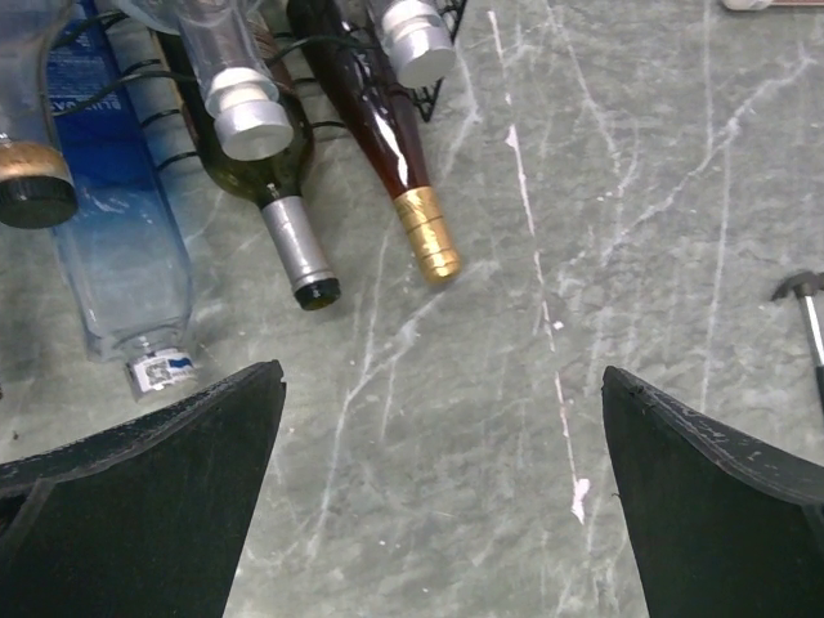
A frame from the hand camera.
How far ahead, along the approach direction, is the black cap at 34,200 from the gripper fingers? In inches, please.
3.5

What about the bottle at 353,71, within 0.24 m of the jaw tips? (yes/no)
No

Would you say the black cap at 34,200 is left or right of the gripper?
left

